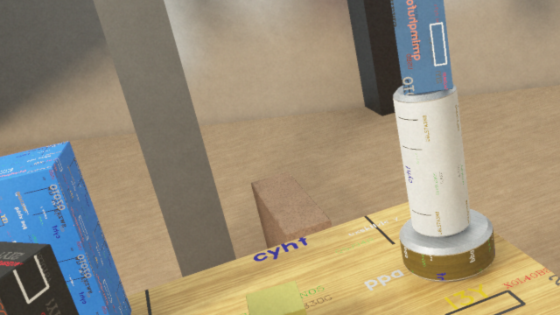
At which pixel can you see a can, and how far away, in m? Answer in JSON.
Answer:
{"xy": [449, 251], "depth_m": 0.524}

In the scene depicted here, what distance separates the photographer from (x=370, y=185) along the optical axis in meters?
2.47

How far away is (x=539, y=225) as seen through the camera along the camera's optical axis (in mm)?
1920

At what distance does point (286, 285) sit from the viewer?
1.680ft

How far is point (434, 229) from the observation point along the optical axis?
1.759ft

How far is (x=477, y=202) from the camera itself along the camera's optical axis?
2146mm

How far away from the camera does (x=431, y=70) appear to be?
49.0 cm

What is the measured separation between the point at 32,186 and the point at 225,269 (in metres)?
0.23

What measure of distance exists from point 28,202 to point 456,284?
0.36 metres

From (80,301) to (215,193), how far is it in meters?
1.24

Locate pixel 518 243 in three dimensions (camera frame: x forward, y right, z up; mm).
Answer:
(1851, 730, -264)

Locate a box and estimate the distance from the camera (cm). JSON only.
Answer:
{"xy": [58, 218], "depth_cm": 50.2}

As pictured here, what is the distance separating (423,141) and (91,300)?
1.013ft

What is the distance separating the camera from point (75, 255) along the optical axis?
51.4 cm

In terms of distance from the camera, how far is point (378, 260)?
59.7cm

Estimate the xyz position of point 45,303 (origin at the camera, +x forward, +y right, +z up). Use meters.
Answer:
(0.365, -0.135, -0.084)
